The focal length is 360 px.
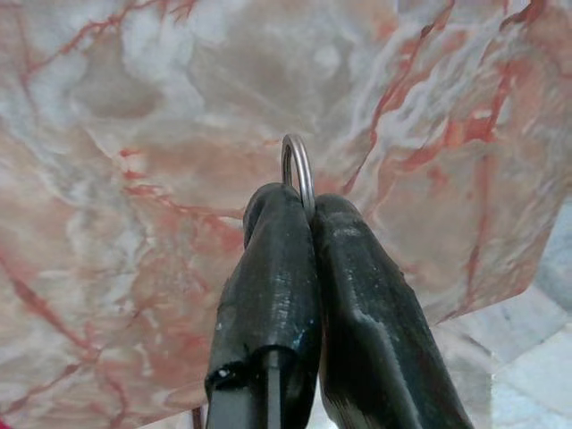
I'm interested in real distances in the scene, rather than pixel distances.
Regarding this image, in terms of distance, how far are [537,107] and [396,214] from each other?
8.70 inches

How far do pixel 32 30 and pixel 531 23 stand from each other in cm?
47.5

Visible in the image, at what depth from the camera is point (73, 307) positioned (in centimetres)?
41.7

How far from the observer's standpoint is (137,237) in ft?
1.27

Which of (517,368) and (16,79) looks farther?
(517,368)

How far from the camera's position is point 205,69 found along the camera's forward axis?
315 millimetres

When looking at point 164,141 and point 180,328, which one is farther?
point 180,328

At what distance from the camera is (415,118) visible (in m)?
0.40

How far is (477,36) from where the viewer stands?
371mm

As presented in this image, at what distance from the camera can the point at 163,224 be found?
1.270 ft

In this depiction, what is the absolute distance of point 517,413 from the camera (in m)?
0.79

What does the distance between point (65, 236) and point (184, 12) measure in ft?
0.81

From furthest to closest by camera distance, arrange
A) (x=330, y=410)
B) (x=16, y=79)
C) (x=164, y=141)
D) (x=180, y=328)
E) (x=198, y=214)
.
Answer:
(x=180, y=328) > (x=198, y=214) > (x=164, y=141) > (x=16, y=79) > (x=330, y=410)

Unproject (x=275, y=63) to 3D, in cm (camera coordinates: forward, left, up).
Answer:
(32.9, 0.2, 13.3)

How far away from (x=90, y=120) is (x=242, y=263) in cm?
30.3

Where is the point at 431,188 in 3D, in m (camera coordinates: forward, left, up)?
(0.468, -0.202, 0.026)

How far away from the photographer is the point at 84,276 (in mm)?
397

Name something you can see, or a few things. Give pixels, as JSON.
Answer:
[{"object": "silver key ring", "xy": [297, 171]}]
